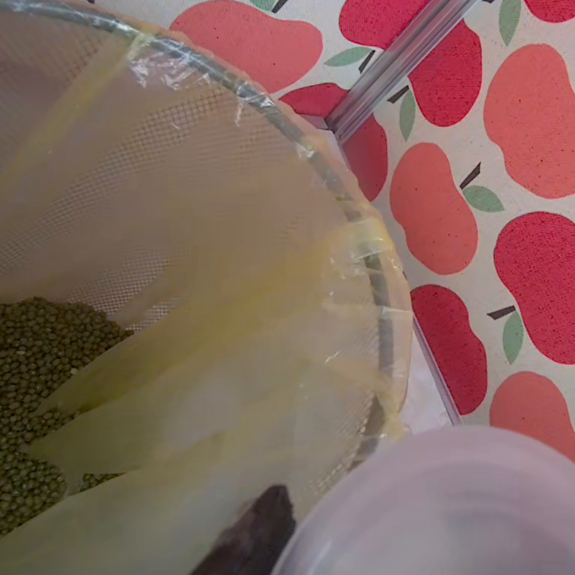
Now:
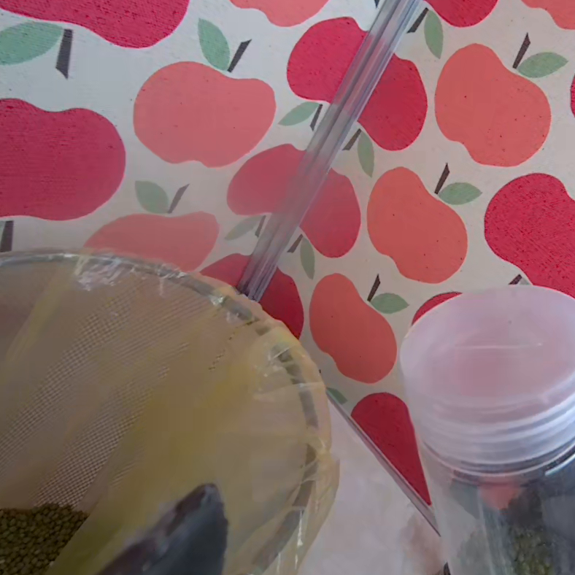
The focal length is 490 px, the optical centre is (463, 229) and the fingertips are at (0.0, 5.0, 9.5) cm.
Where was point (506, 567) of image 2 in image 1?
out of view
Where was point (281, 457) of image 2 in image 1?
[338, 403]
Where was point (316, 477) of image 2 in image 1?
[378, 454]
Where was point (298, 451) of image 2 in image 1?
[361, 404]
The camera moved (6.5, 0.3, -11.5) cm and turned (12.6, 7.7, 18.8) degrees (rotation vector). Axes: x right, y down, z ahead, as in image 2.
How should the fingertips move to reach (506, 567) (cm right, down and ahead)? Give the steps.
In image 1: out of view, so can't triangulate
Depth by eye: about 14.6 cm
Right of the camera: about 1.3 cm
Down from the camera: about 9.4 cm
From the fingertips = (right, down, depth) - fingertips = (1.3, 9.4, 14.6) - (0.0, 5.0, 9.5) = (1.3, 4.4, 5.1) cm
Between the fingers? no
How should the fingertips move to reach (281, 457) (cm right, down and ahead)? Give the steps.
In image 1: (338, 403)
Lens distortion: small
Corrected for the turn = (338, 403) rotated by (-12.6, -7.7, -18.8) degrees = (340, 595)
Disparity in y = 595 - 457 = 138 px
Pixels from centre = 595 - 229 = 366 px
Depth = (focal length * move down - pixels from centre * move ahead) / disparity = (490 * 0.3 - 366 * (-11.5)) / 138 = (147 - (-4209)) / 138 = 4356 / 138 = 31.6 cm
Right of the camera: about -11.8 cm
Down from the camera: about 13.7 cm
From the fingertips = (right, down, depth) - fingertips = (-11.8, 13.7, 31.6) - (0.0, 5.0, 9.5) = (-11.8, 8.7, 22.1) cm
Between the fingers? no
